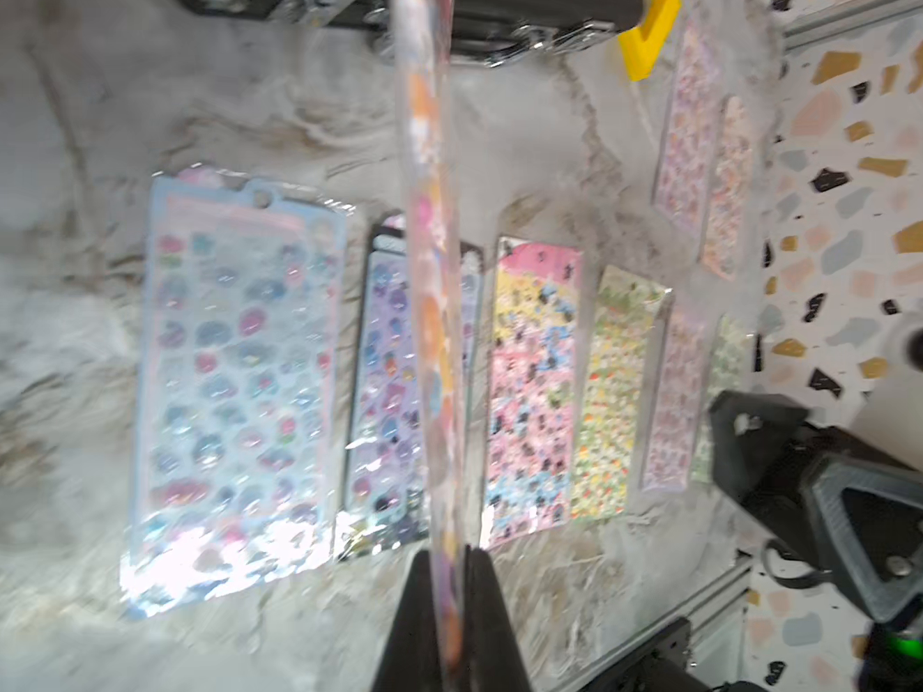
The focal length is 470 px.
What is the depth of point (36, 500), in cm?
18.7
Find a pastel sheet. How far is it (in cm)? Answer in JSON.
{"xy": [538, 272], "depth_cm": 36.4}
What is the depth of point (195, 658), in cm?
22.8
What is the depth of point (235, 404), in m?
0.23
